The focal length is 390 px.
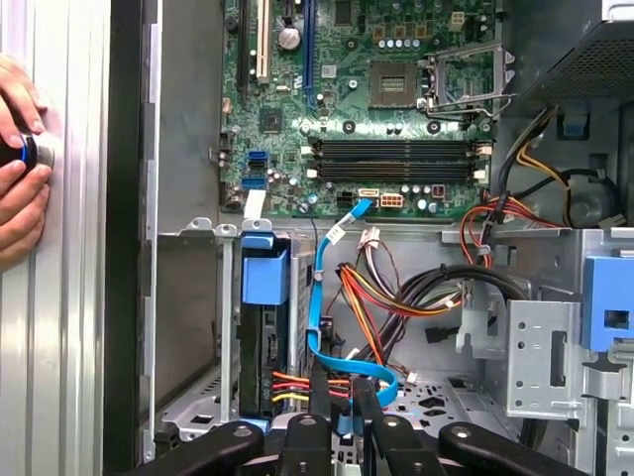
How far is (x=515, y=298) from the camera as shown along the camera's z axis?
0.812ft

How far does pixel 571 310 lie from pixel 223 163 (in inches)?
11.26

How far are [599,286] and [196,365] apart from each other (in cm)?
28.4

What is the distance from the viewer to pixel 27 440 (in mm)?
413

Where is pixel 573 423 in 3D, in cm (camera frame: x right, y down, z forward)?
(13.2, 9.3, 20.0)

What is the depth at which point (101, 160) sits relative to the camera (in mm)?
403

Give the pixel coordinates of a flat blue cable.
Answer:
[315, 303]

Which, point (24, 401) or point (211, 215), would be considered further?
point (24, 401)

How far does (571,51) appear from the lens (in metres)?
0.227

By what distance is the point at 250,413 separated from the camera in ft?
0.734

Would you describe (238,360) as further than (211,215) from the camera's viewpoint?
No

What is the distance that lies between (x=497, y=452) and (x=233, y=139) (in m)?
0.329

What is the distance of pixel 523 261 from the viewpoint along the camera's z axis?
26.8 centimetres

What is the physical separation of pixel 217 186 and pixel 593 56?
298 millimetres

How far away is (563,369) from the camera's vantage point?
0.196 meters

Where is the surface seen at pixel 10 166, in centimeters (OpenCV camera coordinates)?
(-29.3, -7.4, 37.0)

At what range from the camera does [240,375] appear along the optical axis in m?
0.226

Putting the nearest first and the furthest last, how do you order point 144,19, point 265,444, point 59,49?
1. point 265,444
2. point 144,19
3. point 59,49
